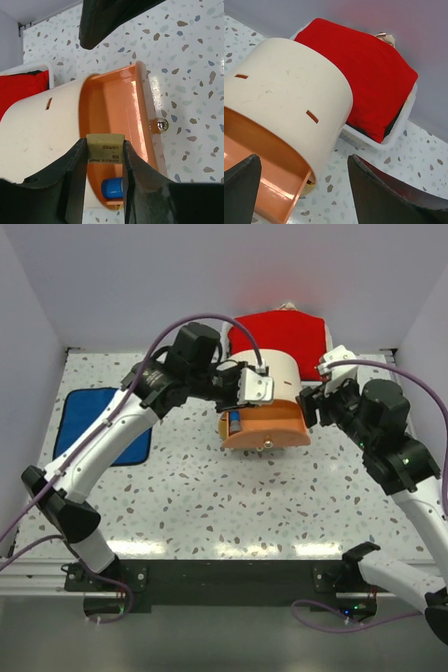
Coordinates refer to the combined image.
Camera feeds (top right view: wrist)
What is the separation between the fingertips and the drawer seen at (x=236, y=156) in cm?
~19.0 centimetres
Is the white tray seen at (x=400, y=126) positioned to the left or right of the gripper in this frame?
right
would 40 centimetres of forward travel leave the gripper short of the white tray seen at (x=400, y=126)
no
